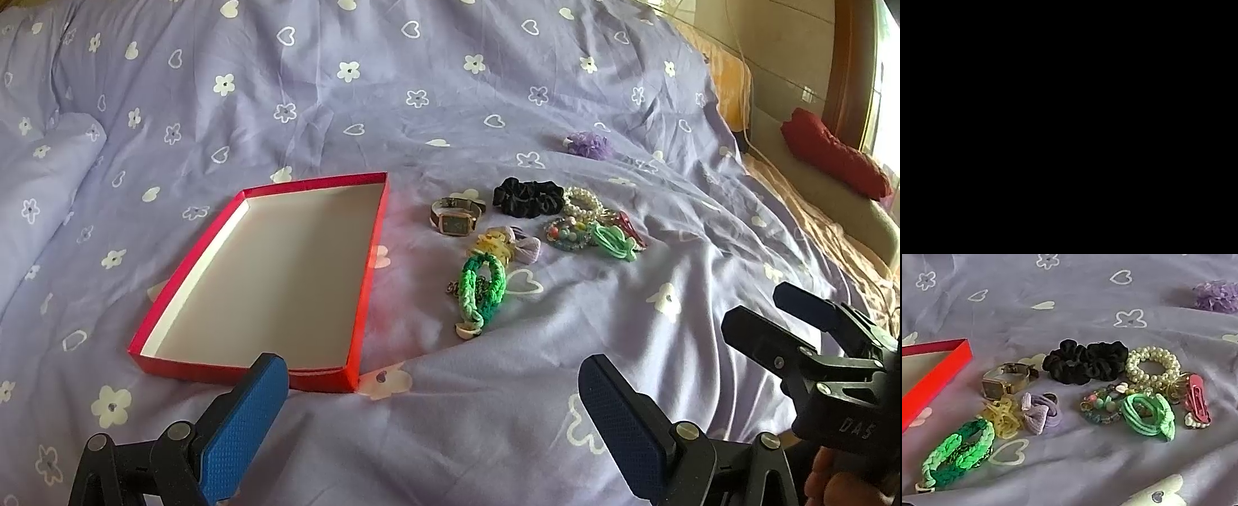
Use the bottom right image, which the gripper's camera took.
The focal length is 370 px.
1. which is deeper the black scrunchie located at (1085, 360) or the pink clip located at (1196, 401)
The black scrunchie
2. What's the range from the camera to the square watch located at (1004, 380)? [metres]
0.415 m
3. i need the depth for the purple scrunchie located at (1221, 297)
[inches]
17.5 in
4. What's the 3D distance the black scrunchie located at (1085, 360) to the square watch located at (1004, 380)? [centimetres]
9.6 cm
